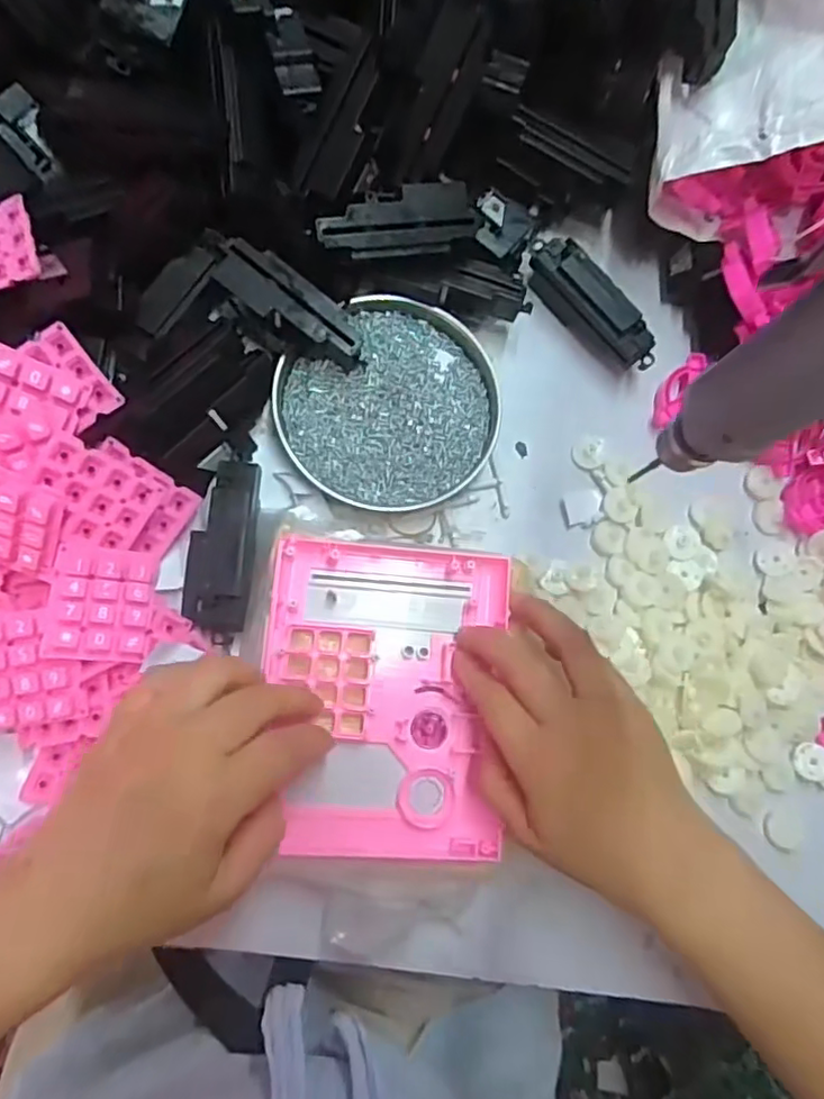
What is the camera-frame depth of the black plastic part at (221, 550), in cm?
37.2
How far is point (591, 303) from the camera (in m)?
0.421
